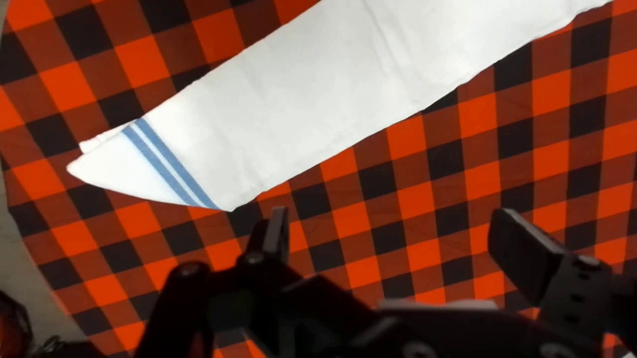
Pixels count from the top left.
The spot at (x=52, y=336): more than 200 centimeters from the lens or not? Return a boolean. False
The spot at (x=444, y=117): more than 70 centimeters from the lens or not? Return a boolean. False
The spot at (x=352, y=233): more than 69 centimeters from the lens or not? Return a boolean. False
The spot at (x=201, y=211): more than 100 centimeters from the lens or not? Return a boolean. False
